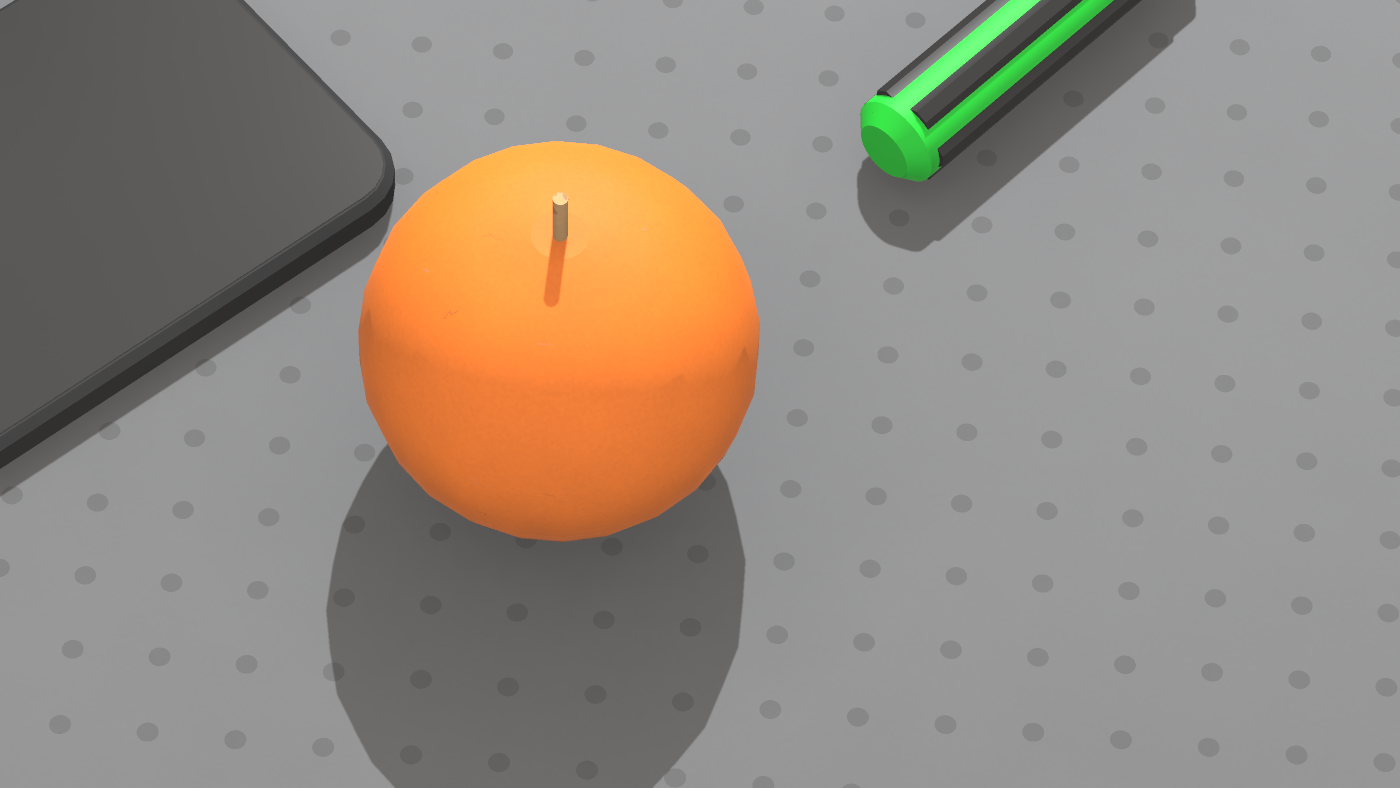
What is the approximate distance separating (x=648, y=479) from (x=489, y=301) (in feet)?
0.131

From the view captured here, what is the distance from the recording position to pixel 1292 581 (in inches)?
39.28

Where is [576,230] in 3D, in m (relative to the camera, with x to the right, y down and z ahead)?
(-0.020, -0.026, 0.959)

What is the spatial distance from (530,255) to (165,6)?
0.123 metres

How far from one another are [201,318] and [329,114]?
0.047m

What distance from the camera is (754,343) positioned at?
977 millimetres

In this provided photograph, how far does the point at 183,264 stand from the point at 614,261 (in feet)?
0.316

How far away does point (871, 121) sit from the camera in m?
1.032

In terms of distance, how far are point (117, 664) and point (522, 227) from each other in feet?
0.333

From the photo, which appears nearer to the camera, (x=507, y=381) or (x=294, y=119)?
(x=507, y=381)

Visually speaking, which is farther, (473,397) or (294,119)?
(294,119)

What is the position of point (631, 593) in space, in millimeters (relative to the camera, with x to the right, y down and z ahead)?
(-11, 33, 993)

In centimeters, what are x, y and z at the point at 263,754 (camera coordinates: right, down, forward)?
(-7.2, 5.9, 97.4)

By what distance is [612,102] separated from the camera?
105.0 centimetres

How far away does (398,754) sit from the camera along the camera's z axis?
3.199 feet

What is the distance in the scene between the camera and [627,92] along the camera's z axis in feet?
3.449

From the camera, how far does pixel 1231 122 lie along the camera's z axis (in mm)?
1051

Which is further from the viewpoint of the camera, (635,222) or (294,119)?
(294,119)

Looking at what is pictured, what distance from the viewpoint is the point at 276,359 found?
1018 millimetres

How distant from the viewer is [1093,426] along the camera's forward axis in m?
1.014

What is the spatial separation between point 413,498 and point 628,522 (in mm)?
46
